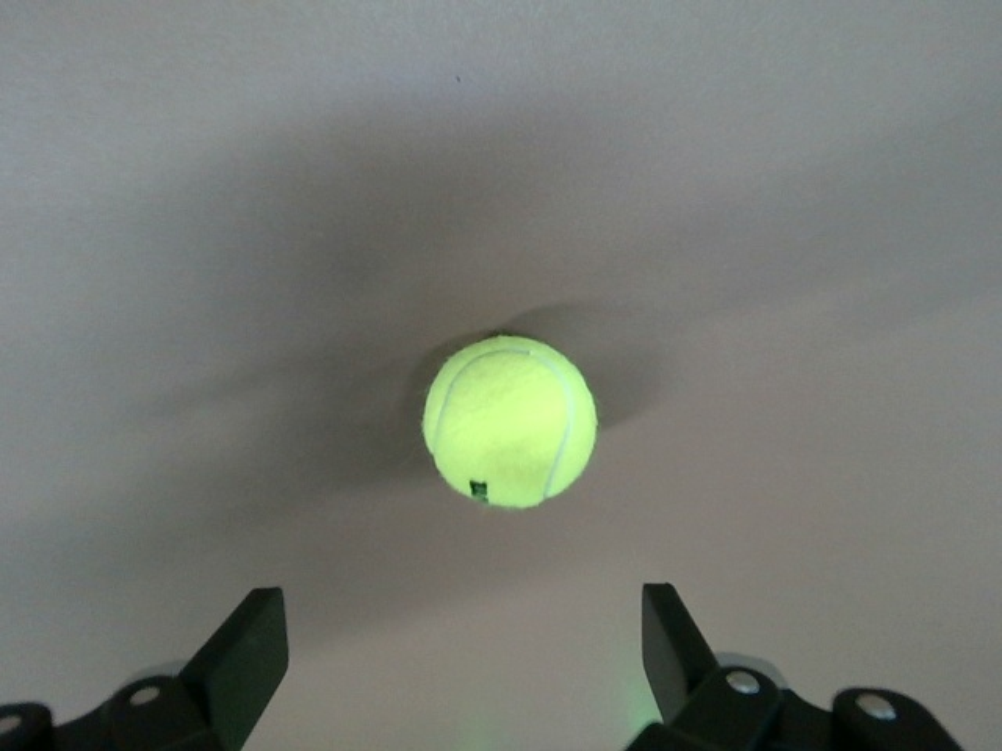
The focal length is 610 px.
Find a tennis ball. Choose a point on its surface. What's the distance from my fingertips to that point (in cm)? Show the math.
Where the fingertips would meet: at (464, 598), depth ≈ 16.4 cm
Tennis ball: at (511, 420), depth ≈ 21.3 cm
Ahead = object depth - fingertip depth = 21.3 - 16.4 = 4.9 cm
Right of the fingertips ≈ 1.3 cm
Down from the fingertips ≈ -4.5 cm
Distance = √(ahead² + right² + down²) = √(4.9² + 1.3² + (-4.5)²) = 6.8 cm
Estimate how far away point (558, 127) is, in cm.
21.9
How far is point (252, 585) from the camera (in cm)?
32.0
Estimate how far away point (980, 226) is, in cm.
24.5
